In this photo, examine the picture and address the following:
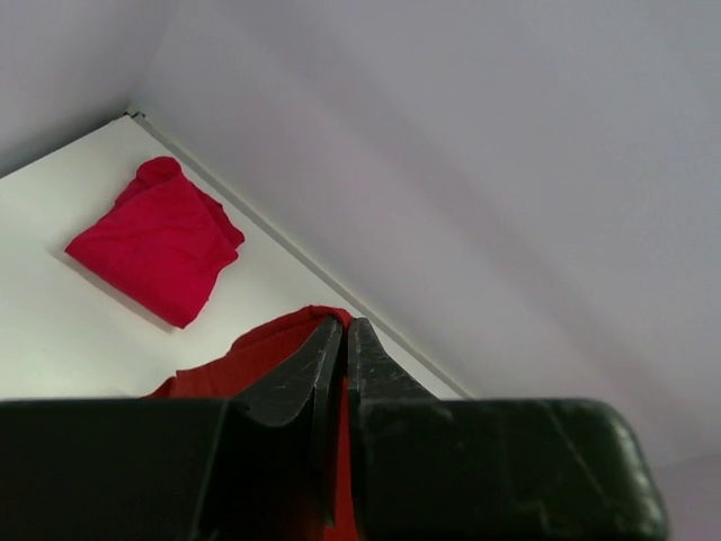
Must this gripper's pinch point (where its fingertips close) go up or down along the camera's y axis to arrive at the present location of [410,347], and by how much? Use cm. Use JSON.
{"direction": "down", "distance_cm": 11.6}

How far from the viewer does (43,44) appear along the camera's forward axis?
1.327ft

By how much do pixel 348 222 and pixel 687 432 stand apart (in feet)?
2.474

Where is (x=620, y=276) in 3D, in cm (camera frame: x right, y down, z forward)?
(38.7, 0.0, 66.0)

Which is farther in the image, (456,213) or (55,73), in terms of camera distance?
(456,213)

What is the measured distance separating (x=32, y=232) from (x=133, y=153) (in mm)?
191

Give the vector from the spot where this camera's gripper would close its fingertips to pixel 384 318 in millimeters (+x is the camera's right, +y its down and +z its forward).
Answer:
(45, 60, 667)

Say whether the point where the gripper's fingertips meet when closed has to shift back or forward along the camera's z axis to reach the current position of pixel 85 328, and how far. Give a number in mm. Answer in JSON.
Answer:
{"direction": "forward", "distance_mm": 294}

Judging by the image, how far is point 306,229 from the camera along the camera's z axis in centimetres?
73.7

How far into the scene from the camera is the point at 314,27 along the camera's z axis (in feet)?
1.790

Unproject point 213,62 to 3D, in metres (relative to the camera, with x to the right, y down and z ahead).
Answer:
(-0.206, -0.294, 0.601)

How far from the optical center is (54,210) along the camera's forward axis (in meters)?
0.482

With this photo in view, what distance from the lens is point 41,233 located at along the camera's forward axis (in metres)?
0.460

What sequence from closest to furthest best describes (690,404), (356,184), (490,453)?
(490,453) → (356,184) → (690,404)

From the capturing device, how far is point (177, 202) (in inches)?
20.35

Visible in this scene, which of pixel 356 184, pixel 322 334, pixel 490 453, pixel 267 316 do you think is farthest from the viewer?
pixel 356 184

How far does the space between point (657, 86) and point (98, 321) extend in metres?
0.670

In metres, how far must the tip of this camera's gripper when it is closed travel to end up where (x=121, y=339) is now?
0.403

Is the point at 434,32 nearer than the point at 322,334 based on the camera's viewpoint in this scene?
No

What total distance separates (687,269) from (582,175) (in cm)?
22.1

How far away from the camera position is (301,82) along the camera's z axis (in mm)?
591

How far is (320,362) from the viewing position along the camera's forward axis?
0.099m

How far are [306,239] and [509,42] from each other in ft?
1.366

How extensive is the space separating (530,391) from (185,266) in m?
0.676

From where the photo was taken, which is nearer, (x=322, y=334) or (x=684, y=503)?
(x=322, y=334)

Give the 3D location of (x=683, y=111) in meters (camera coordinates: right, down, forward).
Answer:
(0.373, -0.194, 0.509)

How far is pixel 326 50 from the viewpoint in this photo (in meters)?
0.559
